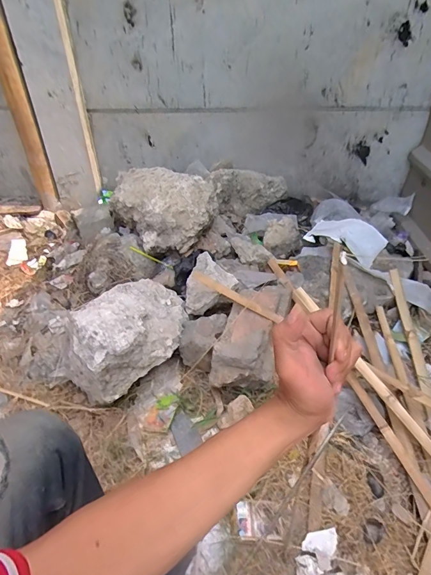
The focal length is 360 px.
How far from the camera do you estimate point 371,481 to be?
0.803 meters

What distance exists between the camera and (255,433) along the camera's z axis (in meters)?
0.335

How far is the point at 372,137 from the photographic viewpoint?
142.3 centimetres

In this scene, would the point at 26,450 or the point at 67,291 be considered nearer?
the point at 26,450

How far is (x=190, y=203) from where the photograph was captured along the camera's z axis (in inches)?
47.25

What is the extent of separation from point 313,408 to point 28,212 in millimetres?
1534

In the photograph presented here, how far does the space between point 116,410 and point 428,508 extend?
0.730 metres

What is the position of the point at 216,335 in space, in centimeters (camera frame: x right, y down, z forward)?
(0.3, 12.9, 97.1)

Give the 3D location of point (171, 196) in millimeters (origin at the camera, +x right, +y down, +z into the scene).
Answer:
(-146, -303, 1205)

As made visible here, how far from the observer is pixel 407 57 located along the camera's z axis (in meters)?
1.245

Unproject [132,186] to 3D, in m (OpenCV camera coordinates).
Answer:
(-0.294, -0.358, 1.288)

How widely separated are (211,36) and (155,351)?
41.79 inches

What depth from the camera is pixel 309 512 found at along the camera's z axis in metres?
0.770

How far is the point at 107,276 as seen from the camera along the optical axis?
3.810 feet

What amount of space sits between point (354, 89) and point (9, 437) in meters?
1.476

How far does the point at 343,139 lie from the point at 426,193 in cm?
37.3

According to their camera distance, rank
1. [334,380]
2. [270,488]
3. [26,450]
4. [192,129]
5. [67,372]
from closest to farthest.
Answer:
[334,380] → [26,450] → [270,488] → [67,372] → [192,129]

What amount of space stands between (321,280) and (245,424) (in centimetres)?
93.6

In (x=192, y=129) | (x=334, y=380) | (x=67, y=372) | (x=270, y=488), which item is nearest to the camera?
(x=334, y=380)

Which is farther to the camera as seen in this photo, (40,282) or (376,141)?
(376,141)

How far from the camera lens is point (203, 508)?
0.314 metres

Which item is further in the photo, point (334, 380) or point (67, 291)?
point (67, 291)

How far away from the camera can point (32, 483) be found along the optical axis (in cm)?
38.2
